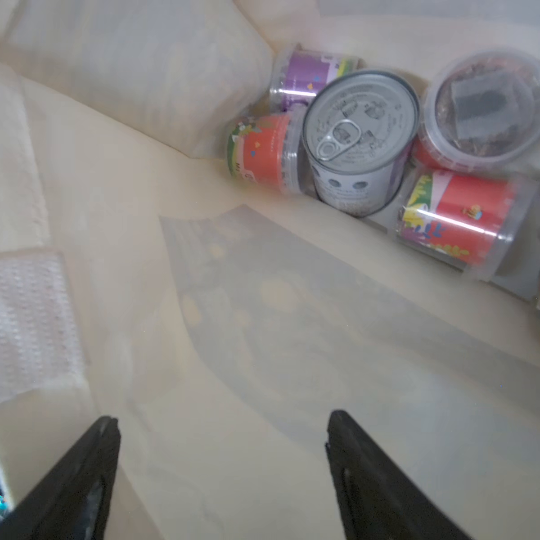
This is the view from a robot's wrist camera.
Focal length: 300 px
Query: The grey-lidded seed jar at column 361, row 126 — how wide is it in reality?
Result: 7.5 cm
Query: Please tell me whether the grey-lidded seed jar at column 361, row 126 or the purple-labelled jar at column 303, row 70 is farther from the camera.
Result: the purple-labelled jar
